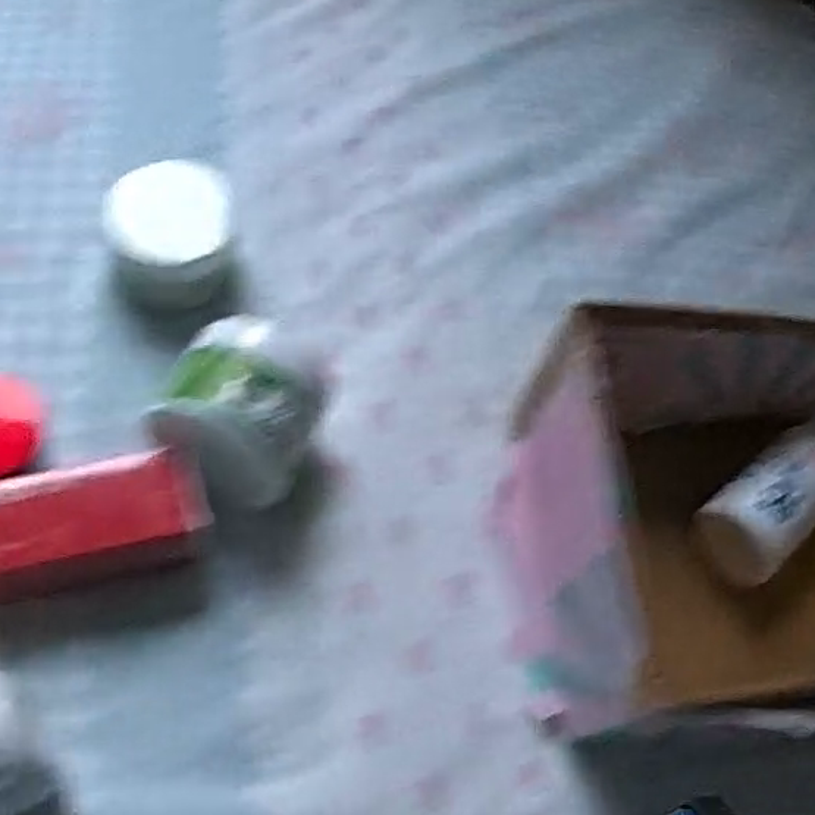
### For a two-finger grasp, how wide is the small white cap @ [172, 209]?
6.3 cm

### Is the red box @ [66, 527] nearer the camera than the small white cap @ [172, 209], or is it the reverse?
the red box

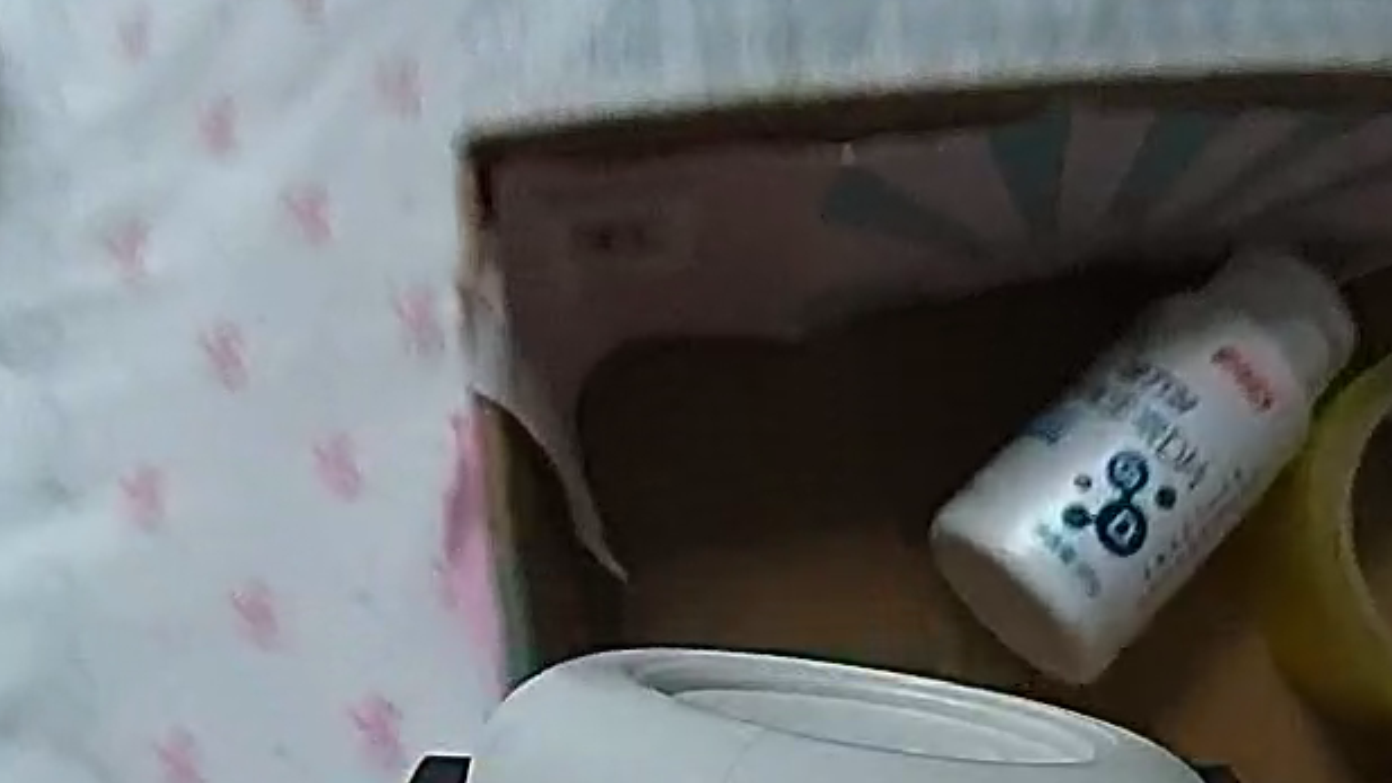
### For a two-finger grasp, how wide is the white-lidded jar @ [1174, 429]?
4.6 cm

